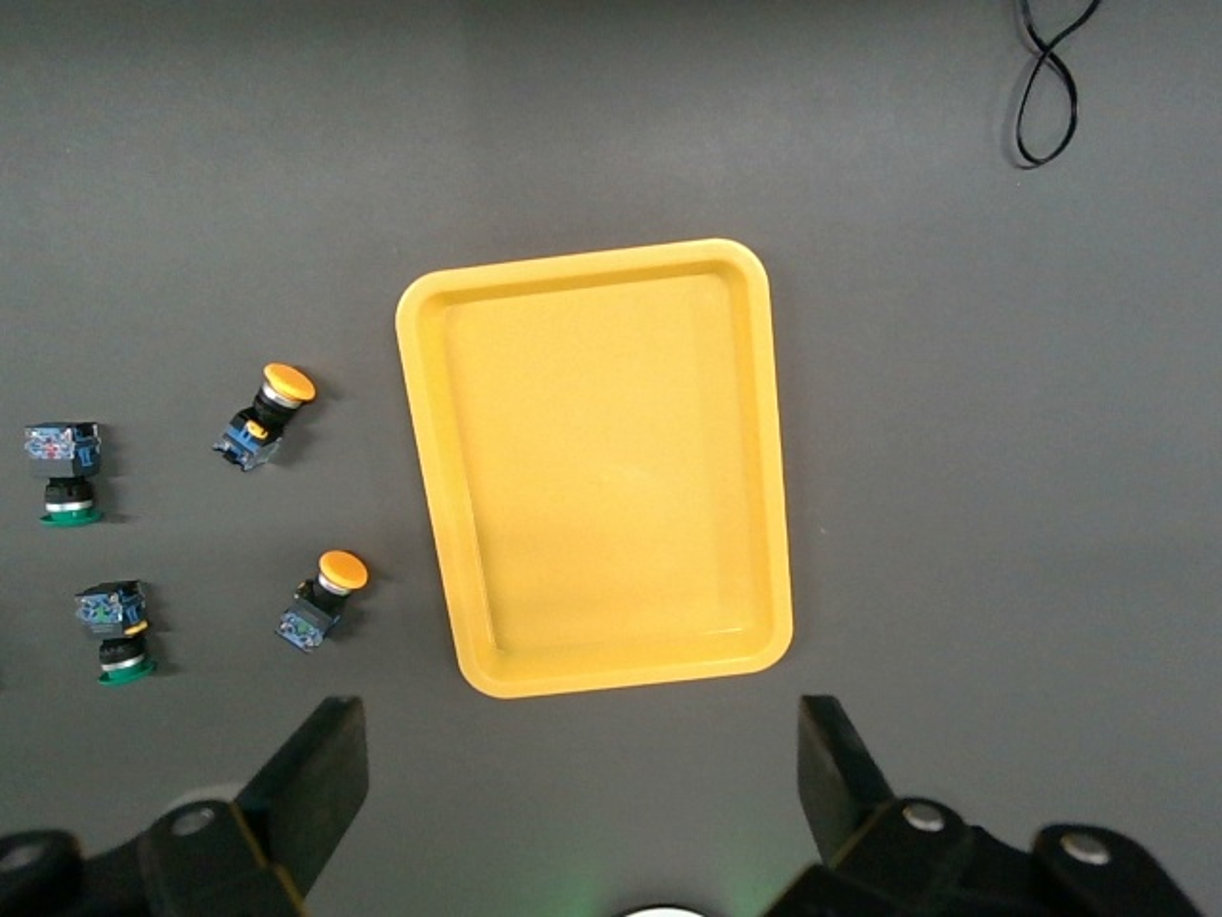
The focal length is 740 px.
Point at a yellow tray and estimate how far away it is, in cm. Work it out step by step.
Position in the image: (592, 392)
Opposite edges: (576, 256), (625, 685)
Apparent size = sqrt((625 - 576)**2 + (685 - 256)**2) = 432 px
True size ~ 33.2 cm
Depth = focal length * true size / apparent size = 740 * 33.2 / 432 = 56.9 cm
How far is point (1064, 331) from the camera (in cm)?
55.4
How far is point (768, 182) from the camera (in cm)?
53.1
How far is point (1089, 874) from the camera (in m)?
0.090
